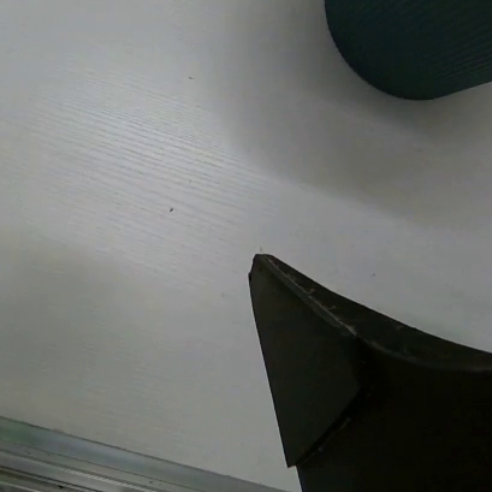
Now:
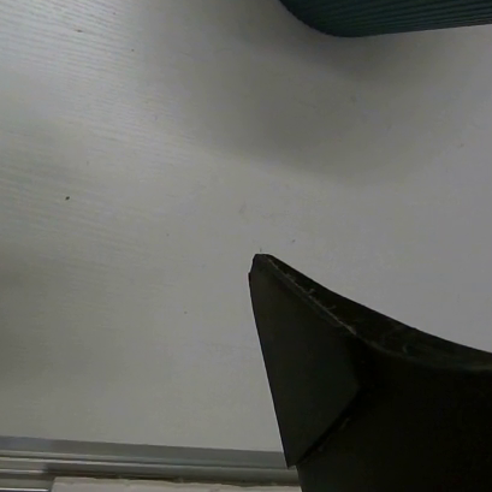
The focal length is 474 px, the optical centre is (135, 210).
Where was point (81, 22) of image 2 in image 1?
[192, 70]
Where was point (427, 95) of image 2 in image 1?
out of view
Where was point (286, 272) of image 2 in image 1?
on the gripper
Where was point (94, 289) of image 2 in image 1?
[188, 296]
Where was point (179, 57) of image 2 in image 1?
[270, 102]
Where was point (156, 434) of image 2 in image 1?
[241, 465]
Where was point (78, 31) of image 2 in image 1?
[190, 77]
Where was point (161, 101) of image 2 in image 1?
[254, 136]
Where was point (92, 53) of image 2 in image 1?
[199, 94]
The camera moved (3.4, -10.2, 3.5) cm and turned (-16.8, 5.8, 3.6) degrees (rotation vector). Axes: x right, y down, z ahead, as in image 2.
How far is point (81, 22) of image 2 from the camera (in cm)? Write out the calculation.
In image 1: (192, 70)
Lens distortion: small
With the camera's turn undone = (192, 70) rotated by (16.8, -5.8, -3.6) degrees = (133, -102)
Shift in y = -102 - 22 = -124 px
Pixels from centre = -102 - 210 = -312 px
Depth = (focal length * move down - pixels from centre * move ahead) / shift = (474 * (-10.2) - (-312) * 3.5) / (-124) = (-4834.8 - (-1092)) / (-124) = -3742.8 / (-124) = 30.2 cm
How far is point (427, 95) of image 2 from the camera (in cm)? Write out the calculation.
In image 1: out of view, so can't triangulate
Depth by eye: about 37.3 cm
